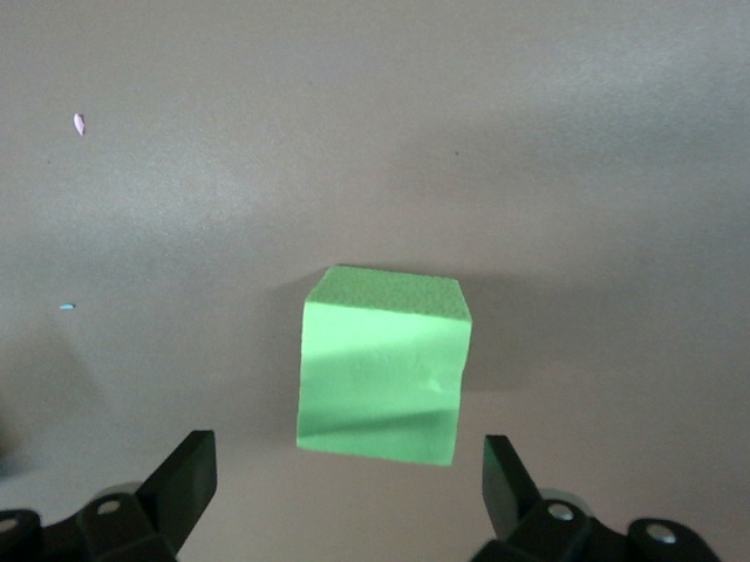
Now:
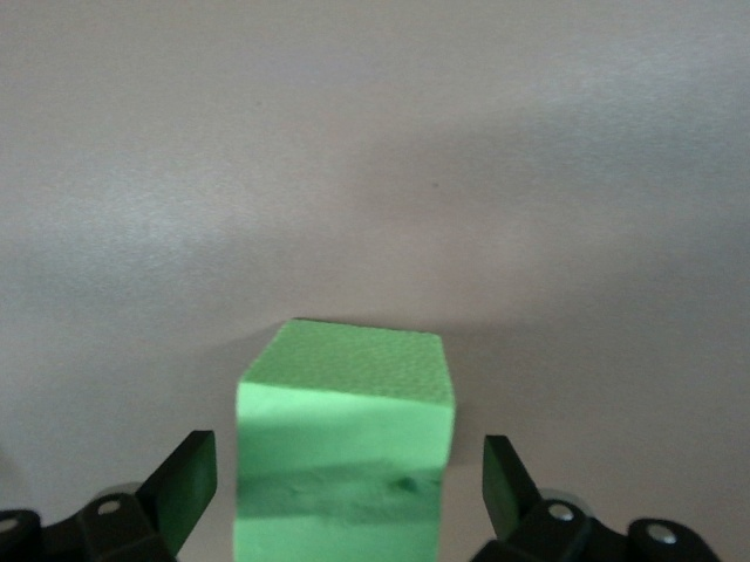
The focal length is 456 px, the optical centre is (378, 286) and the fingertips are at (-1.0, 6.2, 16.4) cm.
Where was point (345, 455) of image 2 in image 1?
[386, 362]
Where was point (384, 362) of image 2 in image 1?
[414, 294]
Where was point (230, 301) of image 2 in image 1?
[283, 250]
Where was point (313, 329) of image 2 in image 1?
[353, 272]
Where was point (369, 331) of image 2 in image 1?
[399, 275]
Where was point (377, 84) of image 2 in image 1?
[411, 69]
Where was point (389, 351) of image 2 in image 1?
[417, 288]
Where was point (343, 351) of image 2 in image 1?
[381, 287]
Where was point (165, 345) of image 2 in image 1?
[227, 287]
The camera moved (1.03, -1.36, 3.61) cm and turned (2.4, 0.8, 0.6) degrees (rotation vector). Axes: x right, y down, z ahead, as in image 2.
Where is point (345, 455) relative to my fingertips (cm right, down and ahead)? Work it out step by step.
In image 1: (386, 362)
Lens distortion: small
Without the rotation = (386, 362) rotated by (-2.4, -0.8, -0.6) degrees = (381, 382)
Shift in y = 382 - 455 = -73 px
Pixels from centre = 382 - 286 = 96 px
Depth = (focal length * move down - pixels from centre * move ahead) / shift = (456 * (-1.36) - 96 * 3.61) / (-73) = (-620.16 - 346.56) / (-73) = -966.72 / (-73) = 13.2 cm
Right of the camera = (x - centre x) * depth / focal length = (345 - 378) * 13.2 / 456 = -1.0 cm
Down from the camera = (y - centre y) * depth / focal length = (455 - 286) * 13.2 / 456 = 4.9 cm
Offset = (right, down, depth) - fingertips = (-1.0, 4.9, 13.2) - (-1.0, 6.2, 16.4) = (0.0, -1.3, -3.2) cm
Between the fingers? maybe
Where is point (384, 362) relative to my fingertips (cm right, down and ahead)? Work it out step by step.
In image 1: (414, 294)
Lens distortion: small
Without the rotation = (414, 294) rotated by (-2.4, -0.8, -0.6) degrees = (408, 313)
Shift in y = 313 - 362 = -49 px
Pixels from centre = 313 - 286 = 27 px
Depth = (focal length * move down - pixels from centre * move ahead) / shift = (456 * (-1.36) - 27 * 3.61) / (-49) = (-620.16 - 97.47) / (-49) = -717.63 / (-49) = 14.6 cm
Right of the camera = (x - centre x) * depth / focal length = (384 - 378) * 14.6 / 456 = 0.2 cm
Down from the camera = (y - centre y) * depth / focal length = (362 - 286) * 14.6 / 456 = 2.4 cm
Offset = (right, down, depth) - fingertips = (0.2, 2.4, 14.6) - (-1.0, 6.2, 16.4) = (1.2, -3.8, -1.8) cm
Between the fingers? no
